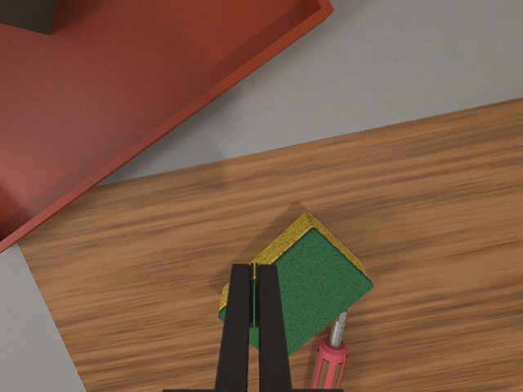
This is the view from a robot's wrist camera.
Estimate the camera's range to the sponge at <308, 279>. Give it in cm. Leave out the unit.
23.6
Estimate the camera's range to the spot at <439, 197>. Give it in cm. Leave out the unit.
25.9
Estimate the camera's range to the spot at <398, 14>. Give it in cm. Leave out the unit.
22.2
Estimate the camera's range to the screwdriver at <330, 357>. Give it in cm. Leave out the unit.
27.5
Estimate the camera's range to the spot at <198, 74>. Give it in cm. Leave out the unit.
22.9
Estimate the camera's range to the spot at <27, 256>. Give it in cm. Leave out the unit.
27.2
